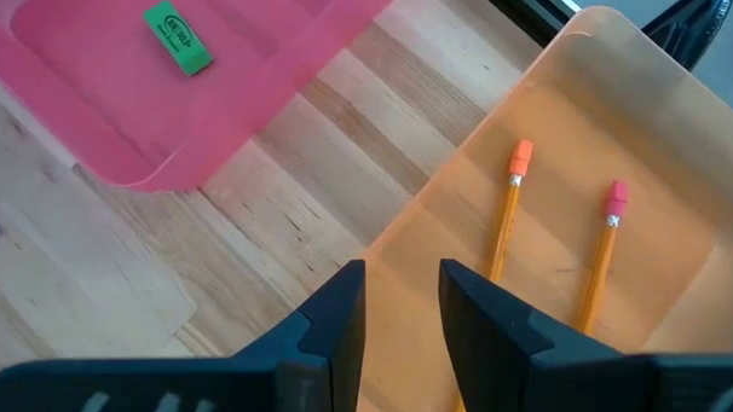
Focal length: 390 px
the green eraser at 174,39 depth (from camera):
249 mm
the spot at pixel 224,38 z distance from camera:
261 mm
depth at the spot at pixel 482,157:
259 mm
depth to the spot at pixel 188,91:
255 mm
camera range to the spot at pixel 557,233:
254 mm
depth of the spot at pixel 480,135:
261 mm
